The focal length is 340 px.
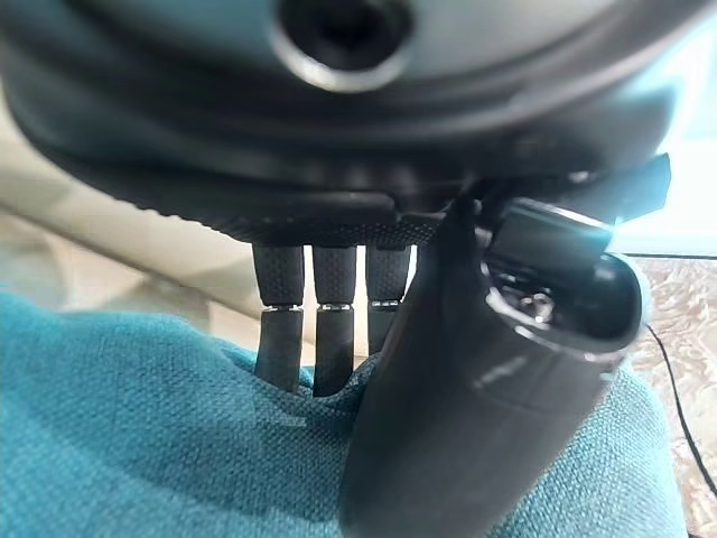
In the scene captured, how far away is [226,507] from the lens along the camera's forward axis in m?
0.079

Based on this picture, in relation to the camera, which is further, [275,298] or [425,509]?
[275,298]

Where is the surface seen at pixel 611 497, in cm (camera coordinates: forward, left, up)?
(9.0, -6.3, -5.8)

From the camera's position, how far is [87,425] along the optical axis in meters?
0.081

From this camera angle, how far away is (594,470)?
94mm

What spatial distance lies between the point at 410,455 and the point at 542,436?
26 mm

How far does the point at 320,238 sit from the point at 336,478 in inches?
2.41

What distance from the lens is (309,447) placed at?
88 mm

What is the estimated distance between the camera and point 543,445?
0.064 metres

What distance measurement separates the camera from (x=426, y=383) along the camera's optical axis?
0.222 ft

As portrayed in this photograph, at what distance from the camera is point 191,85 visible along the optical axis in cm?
4.8

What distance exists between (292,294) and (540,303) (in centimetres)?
9.2

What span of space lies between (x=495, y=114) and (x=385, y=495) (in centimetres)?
7.9

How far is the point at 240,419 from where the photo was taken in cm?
8.6

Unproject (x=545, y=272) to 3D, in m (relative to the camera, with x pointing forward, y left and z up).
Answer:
(0.062, -0.031, 0.002)

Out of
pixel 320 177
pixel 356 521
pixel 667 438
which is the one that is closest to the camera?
pixel 320 177

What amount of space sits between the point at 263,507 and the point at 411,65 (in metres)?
0.095

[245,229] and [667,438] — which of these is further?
[667,438]

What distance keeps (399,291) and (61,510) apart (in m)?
0.105

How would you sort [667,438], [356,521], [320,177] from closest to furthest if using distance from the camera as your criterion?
1. [320,177]
2. [356,521]
3. [667,438]

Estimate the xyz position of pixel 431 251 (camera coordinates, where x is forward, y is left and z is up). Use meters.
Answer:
(0.069, -0.012, 0.006)

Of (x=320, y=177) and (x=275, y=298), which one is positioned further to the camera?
(x=275, y=298)

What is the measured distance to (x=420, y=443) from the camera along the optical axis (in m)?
0.070
